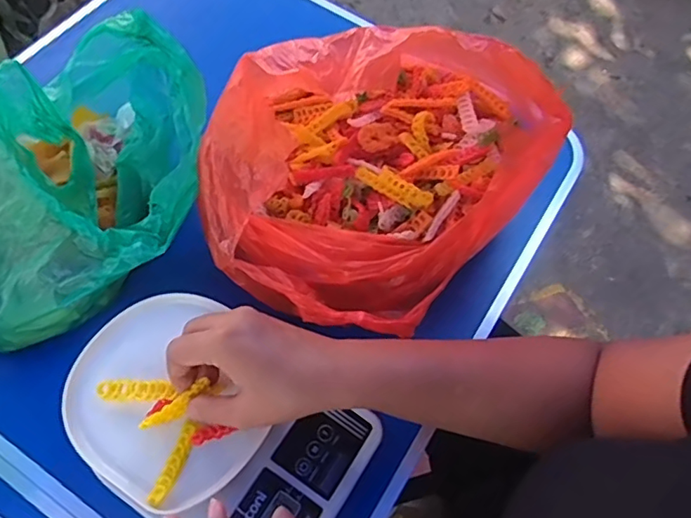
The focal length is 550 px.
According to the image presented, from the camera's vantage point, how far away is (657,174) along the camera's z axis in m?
1.43

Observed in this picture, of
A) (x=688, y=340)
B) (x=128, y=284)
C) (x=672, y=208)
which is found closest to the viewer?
(x=688, y=340)

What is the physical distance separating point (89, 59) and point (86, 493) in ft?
1.25

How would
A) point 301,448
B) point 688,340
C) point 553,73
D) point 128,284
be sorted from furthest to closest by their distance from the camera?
point 553,73
point 128,284
point 301,448
point 688,340

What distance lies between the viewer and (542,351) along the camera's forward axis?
0.40 meters

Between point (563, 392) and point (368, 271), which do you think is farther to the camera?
point (368, 271)

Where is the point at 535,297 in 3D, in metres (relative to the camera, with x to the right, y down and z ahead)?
(0.440, 0.090, 1.268)

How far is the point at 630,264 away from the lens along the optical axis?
4.291 feet

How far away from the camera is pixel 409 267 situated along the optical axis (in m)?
0.45

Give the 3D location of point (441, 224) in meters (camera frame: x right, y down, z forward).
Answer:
(0.084, -0.030, 0.477)

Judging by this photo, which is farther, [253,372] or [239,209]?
[239,209]

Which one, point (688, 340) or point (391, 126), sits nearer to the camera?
point (688, 340)

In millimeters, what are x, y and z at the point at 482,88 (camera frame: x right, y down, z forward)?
(133, -166, 530)

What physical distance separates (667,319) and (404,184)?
105.0 centimetres

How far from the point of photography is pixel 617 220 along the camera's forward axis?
53.37 inches

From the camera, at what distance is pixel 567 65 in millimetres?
1598

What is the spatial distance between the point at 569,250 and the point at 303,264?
103.9 cm

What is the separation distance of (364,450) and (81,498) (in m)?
0.22

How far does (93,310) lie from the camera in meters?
0.49

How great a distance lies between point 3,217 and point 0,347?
109mm

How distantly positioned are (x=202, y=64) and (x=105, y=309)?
0.43 meters

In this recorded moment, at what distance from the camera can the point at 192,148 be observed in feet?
1.55

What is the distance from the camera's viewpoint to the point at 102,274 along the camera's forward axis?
0.44 metres
